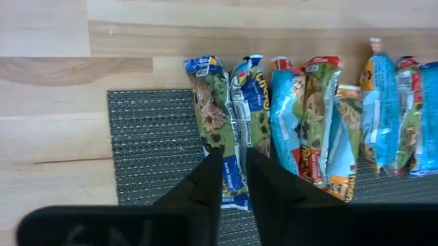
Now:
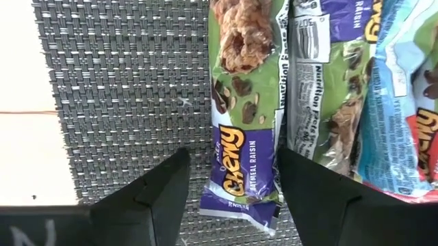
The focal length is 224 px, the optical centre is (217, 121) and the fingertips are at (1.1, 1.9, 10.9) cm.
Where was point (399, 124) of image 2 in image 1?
[287, 153]
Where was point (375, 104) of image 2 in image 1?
[277, 142]
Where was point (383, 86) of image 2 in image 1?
[279, 134]
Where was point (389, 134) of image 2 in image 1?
[284, 158]
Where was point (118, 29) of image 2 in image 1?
[147, 115]
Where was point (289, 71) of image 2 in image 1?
[236, 126]
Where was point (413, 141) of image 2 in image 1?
[295, 162]
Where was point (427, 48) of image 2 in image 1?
[300, 116]
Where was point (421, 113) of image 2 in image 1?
[303, 147]
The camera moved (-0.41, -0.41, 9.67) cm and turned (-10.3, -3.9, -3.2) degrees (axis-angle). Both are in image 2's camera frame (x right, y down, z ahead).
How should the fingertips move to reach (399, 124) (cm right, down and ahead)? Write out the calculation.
Same point in image 1: (287, 153)
Lens distortion: small
Corrected for the turn = (287, 153) rotated by (10.3, 3.9, 3.2) degrees = (302, 117)
Parallax in x = 302 - 399 = -97 px
Pixels from centre = 302 - 217 = 85 px
Depth = (focal length * move right - pixels from centre * move ahead) / parallax = (224 * (-0.41) - 85 * 9.67) / (-97) = (-91.84 - 821.95) / (-97) = -913.79 / (-97) = 9.4 cm
Right of the camera = (x - centre x) * depth / focal length = (399 - 217) * 9.4 / 224 = 7.6 cm
Down from the camera = (y - centre y) * depth / focal length = (124 - 121) * 9.4 / 224 = 0.1 cm
From the fingertips = (right, down, depth) - fingertips = (7.6, 0.1, 9.4) - (1.1, 1.9, 10.9) = (6.5, -1.8, -1.5) cm
Would closing now pinch that exact spot? no
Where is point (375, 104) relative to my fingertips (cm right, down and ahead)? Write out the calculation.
Same point in image 1: (277, 142)
Lens distortion: small
Corrected for the turn = (277, 142) rotated by (10.3, 3.9, 3.2) degrees = (293, 105)
Parallax in x = 293 - 375 = -82 px
Pixels from centre = 293 - 217 = 76 px
Depth = (focal length * move right - pixels from centre * move ahead) / parallax = (224 * (-0.41) - 76 * 9.67) / (-82) = (-91.84 - 734.92) / (-82) = -826.76 / (-82) = 10.1 cm
Right of the camera = (x - centre x) * depth / focal length = (375 - 217) * 10.1 / 224 = 7.1 cm
Down from the camera = (y - centre y) * depth / focal length = (104 - 121) * 10.1 / 224 = -0.8 cm
From the fingertips = (right, down, depth) - fingertips = (7.1, -0.8, 10.1) - (1.1, 1.9, 10.9) = (6.0, -2.7, -0.8) cm
Would closing now pinch that exact spot? no
